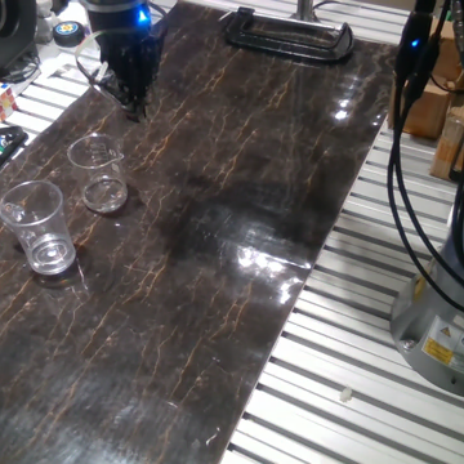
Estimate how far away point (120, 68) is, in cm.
75.8
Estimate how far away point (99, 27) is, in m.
0.72
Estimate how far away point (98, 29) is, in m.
0.72
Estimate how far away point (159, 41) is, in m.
0.80
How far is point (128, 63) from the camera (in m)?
0.76
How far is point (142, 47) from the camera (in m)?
0.77
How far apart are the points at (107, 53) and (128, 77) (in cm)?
4.7
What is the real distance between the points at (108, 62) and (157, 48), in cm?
9.3
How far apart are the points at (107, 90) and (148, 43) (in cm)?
9.3
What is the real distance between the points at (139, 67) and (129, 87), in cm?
3.0
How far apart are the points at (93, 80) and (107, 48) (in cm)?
4.4
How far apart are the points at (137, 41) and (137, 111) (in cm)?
11.6
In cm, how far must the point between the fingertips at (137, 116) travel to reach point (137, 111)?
2.3
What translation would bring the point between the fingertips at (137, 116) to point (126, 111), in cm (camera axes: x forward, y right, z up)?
-2.4, -1.1, 0.2
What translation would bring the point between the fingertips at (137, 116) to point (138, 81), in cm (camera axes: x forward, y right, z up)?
-2.9, 0.5, 4.2
